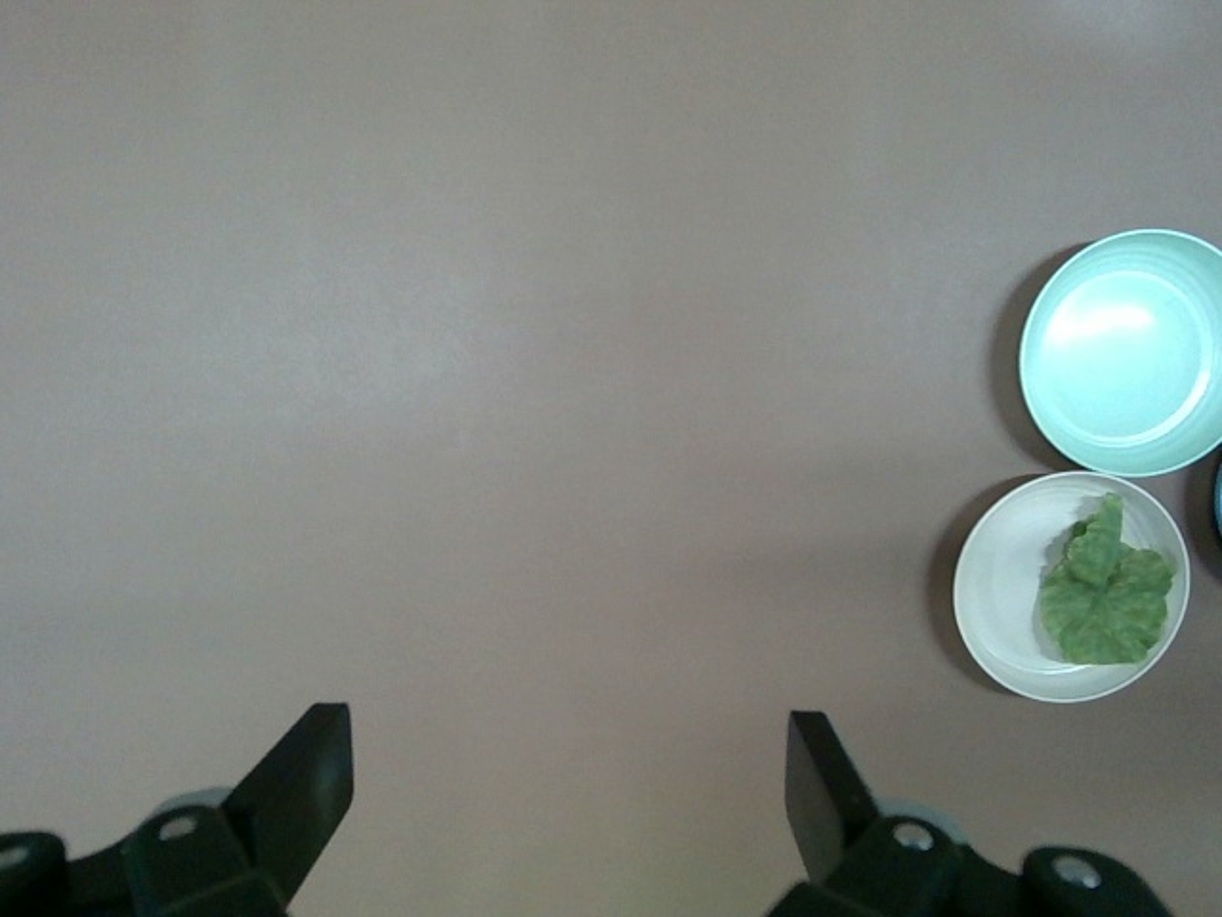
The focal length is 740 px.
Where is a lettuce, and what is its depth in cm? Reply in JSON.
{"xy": [1104, 593], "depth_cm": 62.2}
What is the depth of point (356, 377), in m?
0.61
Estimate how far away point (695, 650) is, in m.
0.64
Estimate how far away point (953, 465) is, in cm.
62.6
